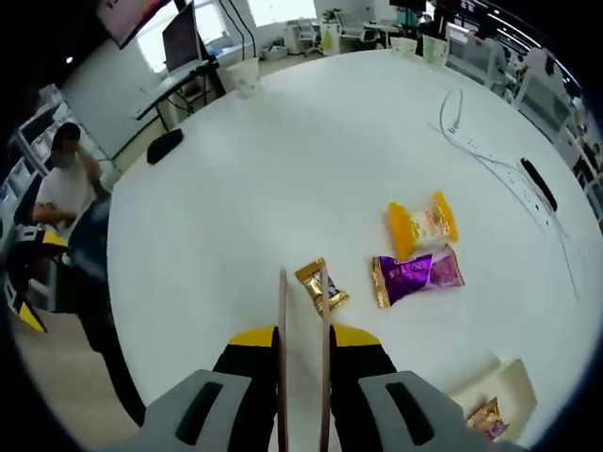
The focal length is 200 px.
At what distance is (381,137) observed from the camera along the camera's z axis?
0.232 meters

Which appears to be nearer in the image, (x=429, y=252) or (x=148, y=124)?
(x=429, y=252)

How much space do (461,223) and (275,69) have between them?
3.618 meters

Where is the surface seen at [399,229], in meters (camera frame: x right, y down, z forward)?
(0.080, -0.003, 0.155)

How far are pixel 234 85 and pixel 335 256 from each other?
0.440m

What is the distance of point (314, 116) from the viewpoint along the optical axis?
0.904ft

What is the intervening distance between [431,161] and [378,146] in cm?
7.3

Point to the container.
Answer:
(499, 395)

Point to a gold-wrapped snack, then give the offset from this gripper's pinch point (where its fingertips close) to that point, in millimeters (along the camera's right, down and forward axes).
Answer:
(316,286), offset (-2, -12, 30)

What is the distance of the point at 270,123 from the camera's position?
28.5 centimetres

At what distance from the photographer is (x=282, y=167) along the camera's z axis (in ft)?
0.760

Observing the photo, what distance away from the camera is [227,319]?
15.9 cm

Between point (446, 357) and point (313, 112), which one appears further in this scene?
point (313, 112)

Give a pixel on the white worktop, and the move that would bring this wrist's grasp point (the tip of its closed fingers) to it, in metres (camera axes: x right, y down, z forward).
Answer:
(283, 160), offset (-0.038, -0.146, 0.109)

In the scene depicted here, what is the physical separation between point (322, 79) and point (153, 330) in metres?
0.548

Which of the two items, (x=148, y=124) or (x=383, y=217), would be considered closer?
(x=383, y=217)

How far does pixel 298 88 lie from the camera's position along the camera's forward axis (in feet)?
1.120

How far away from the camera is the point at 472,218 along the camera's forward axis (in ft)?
0.527

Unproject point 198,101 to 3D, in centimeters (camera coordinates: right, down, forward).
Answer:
(-165.1, -205.7, 227.9)

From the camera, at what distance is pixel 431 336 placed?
0.124 metres
